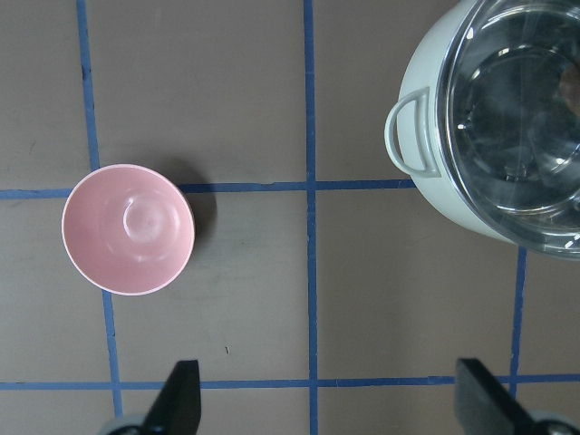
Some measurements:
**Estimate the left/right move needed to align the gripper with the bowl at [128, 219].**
0.196 meters to the left

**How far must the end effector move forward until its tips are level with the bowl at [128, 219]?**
approx. 0.313 meters

